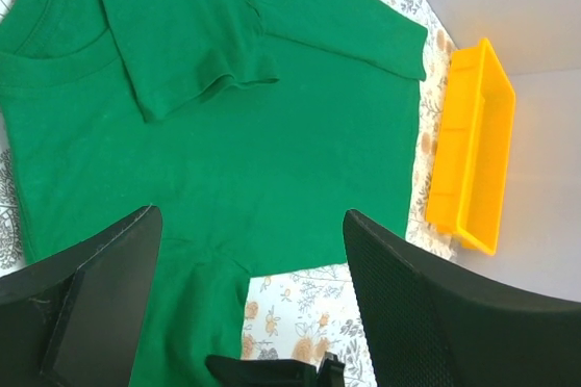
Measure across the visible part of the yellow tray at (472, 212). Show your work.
True span ≈ 37.2 cm
Edges: (459, 238), (489, 42)
Apparent span = √((489 - 459)² + (238 - 42)²) = 198 px
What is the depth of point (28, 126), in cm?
26.1
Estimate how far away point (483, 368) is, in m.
0.06
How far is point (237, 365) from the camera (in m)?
0.32
